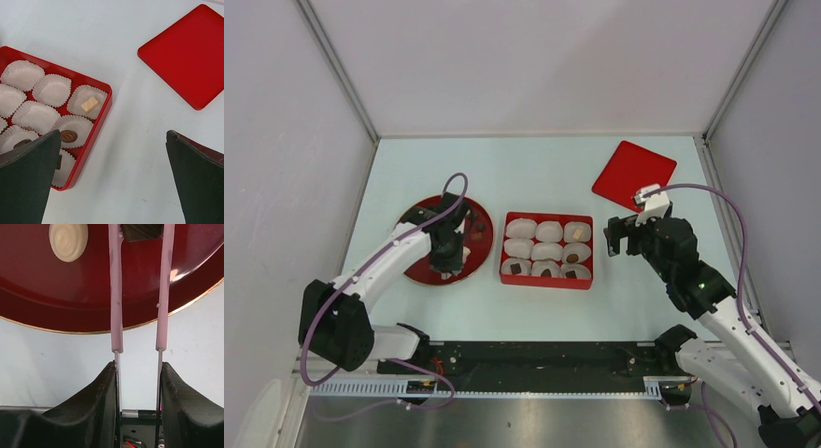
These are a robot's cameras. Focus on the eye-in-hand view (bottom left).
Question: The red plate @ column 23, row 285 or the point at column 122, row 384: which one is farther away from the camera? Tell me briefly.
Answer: The point at column 122, row 384 is further away.

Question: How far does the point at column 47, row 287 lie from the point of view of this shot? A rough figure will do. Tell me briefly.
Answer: 22 cm, roughly.

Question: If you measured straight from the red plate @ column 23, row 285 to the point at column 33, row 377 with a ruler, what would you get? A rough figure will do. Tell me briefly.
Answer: It's about 12 cm.

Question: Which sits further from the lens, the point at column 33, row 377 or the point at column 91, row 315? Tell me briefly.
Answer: The point at column 33, row 377 is the more distant one.

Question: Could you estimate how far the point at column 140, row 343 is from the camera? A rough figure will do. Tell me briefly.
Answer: It's about 24 cm away.

